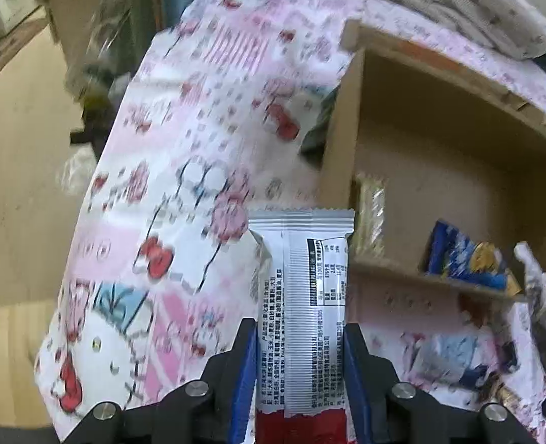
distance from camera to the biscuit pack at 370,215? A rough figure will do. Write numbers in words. two hundred ninety-one millimetres
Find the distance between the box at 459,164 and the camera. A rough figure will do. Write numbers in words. three hundred twenty-five millimetres
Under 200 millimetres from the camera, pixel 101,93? nope
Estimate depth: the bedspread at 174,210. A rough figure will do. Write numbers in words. two hundred eighty-eight millimetres
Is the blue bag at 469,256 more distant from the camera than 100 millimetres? yep
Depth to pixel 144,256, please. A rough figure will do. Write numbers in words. two hundred sixty-two millimetres
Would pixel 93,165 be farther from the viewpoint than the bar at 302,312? yep
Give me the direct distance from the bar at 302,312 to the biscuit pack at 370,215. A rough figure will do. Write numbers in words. two hundred three millimetres
